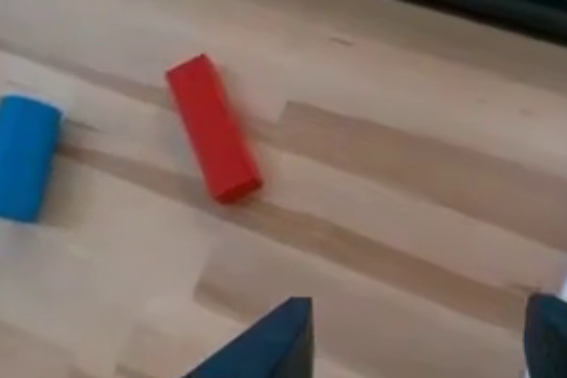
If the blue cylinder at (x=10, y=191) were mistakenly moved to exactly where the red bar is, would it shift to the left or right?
right

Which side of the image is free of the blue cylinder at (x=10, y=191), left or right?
right

